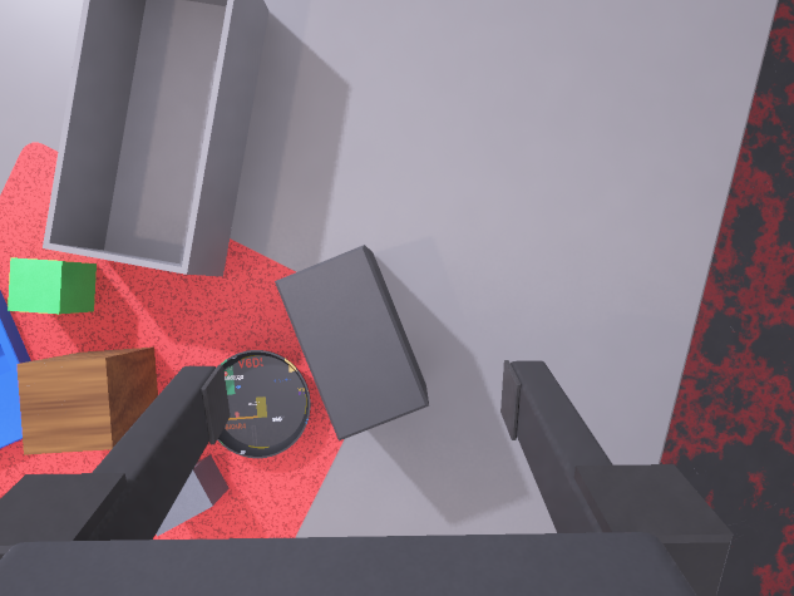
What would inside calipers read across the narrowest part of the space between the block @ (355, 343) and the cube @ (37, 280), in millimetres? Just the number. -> 118
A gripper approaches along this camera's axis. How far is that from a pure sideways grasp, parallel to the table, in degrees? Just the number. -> 88
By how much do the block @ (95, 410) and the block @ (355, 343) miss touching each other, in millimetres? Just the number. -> 91
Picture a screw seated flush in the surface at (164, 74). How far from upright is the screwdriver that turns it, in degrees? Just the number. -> 0
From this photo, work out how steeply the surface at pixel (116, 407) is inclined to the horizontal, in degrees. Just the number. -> 89
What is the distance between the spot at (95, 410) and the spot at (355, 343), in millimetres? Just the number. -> 131
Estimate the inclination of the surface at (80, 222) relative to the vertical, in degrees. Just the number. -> 0
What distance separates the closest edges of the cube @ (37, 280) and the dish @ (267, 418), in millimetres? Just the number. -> 80
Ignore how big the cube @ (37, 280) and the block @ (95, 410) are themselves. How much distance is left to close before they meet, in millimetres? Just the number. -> 23
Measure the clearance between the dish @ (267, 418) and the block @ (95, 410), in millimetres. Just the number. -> 30
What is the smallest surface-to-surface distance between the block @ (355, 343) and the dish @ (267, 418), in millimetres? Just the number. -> 15
